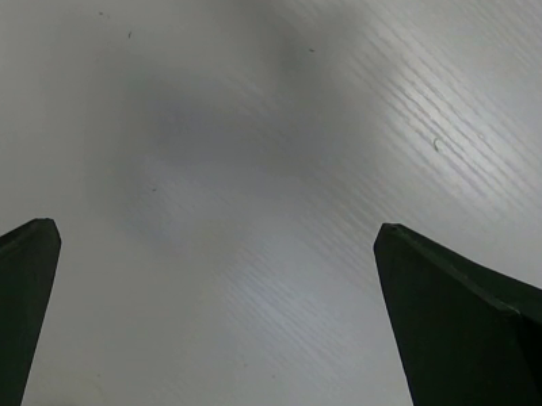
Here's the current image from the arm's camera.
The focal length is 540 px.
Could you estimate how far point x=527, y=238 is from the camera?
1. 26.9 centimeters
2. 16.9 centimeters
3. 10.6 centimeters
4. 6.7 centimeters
1.
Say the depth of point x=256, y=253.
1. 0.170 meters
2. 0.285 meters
2.
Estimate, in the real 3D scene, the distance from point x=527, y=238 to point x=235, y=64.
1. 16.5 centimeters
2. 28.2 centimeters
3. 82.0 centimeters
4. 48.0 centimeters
1.
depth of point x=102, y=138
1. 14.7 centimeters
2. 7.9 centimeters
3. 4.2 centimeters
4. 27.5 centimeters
4.
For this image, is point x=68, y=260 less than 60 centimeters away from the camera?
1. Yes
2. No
1.
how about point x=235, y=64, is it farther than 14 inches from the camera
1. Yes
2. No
2.
